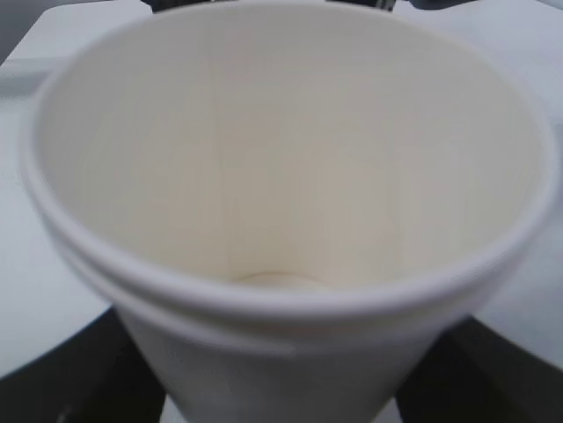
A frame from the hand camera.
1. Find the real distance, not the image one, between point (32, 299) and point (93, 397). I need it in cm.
approx. 15.4 centimetres
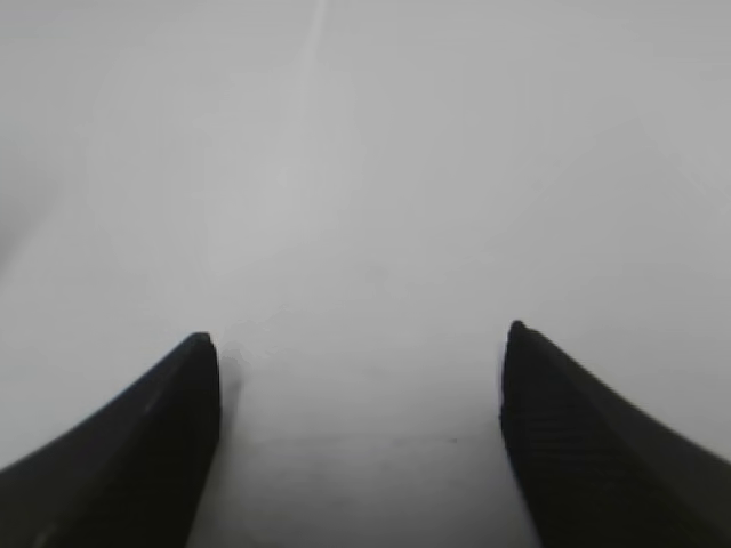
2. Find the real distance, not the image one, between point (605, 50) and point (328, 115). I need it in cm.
approx. 13.0 centimetres
